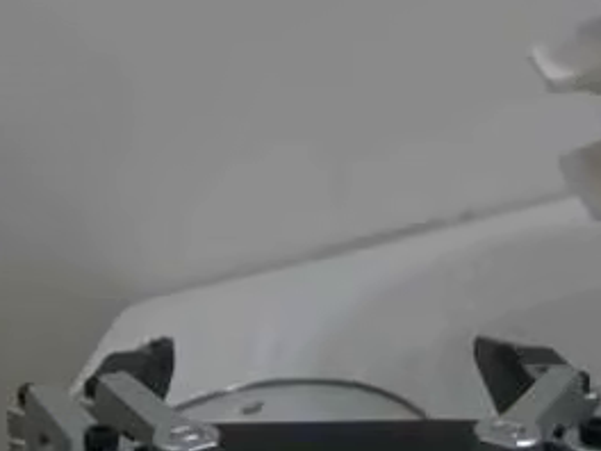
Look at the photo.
Estimate how far from the lens the spot at pixel 180,370 is.
Approx. 58.3 centimeters.
Depth check: which is nearer the camera, the spot at pixel 431,372 or the spot at pixel 538,12?
The spot at pixel 431,372.
Compute the depth of the spot at pixel 472,297 in camera coordinates.
Approx. 56.6 centimeters.
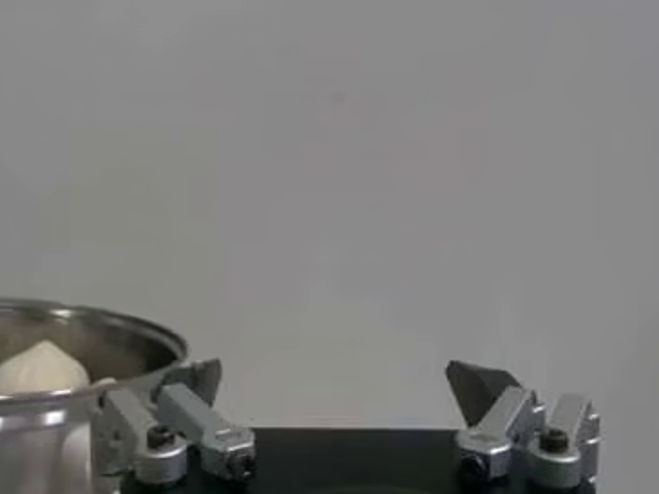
Estimate how far from the lens the spot at pixel 6,131 is.
Approx. 65.3 centimeters.
Compute the depth of the spot at pixel 332,91 in camera coordinates.
Approx. 60.1 centimeters.
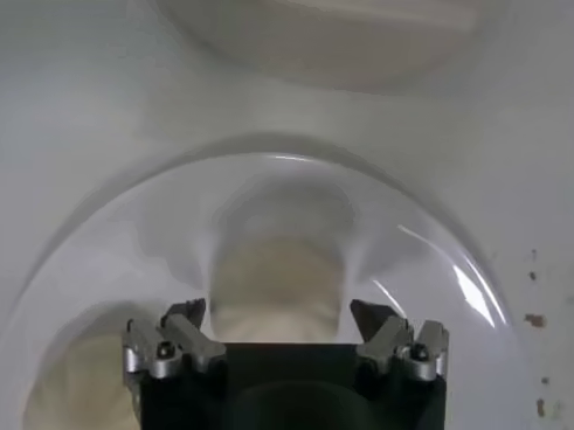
Estimate how far from the lens the spot at pixel 5,159 is.
Approx. 23.7 centimeters.
Compute the depth of the spot at pixel 240,333 in camera coordinates.
Approx. 25.2 centimeters.
